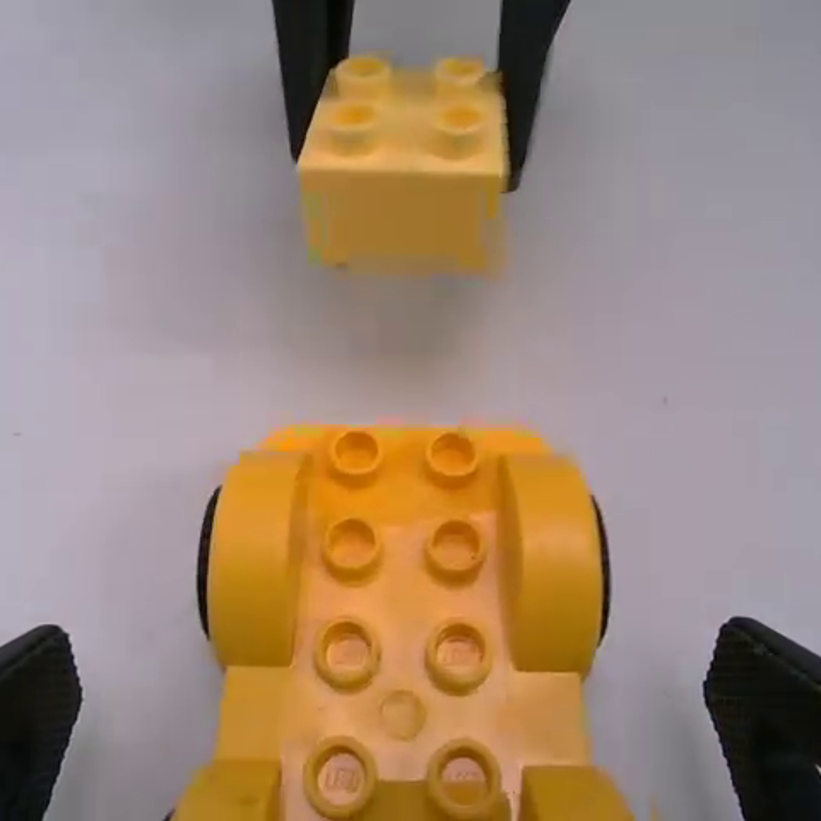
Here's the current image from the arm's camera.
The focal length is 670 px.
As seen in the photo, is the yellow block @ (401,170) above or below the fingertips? The yellow block @ (401,170) appears above the fingertips in the photo.
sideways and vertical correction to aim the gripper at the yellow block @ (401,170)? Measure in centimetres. It needs 0.1 centimeters to the right and 6.2 centimeters up.
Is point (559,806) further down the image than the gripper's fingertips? Yes.
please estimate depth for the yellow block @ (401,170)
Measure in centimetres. That's 9.9 centimeters.
